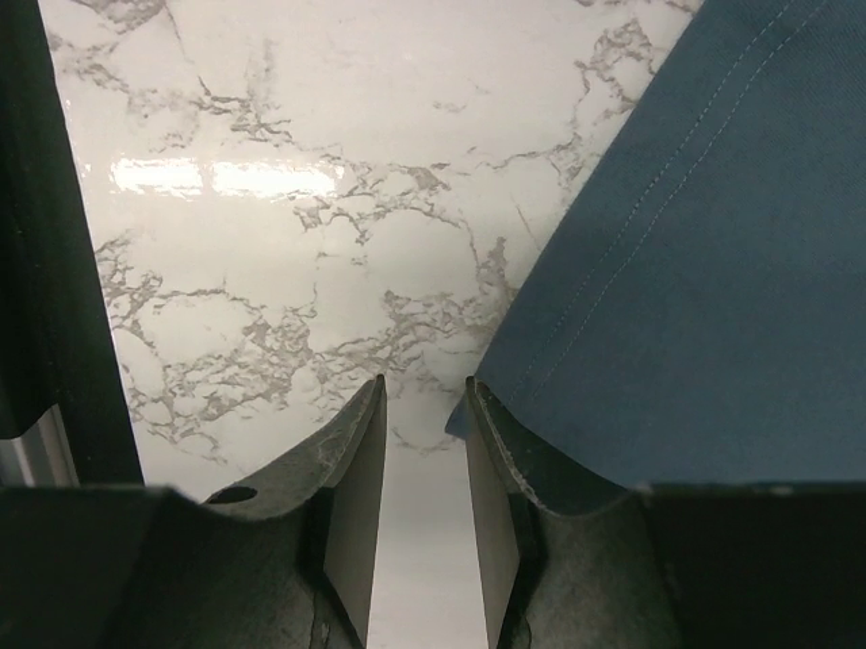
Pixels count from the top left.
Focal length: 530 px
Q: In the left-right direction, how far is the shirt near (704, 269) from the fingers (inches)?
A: Probably 3.1 in right.
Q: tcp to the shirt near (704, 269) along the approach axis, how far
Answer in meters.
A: That'd be 0.026 m.
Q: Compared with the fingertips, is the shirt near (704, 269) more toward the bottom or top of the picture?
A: The shirt near (704, 269) is closer to the top edge than the fingertips.
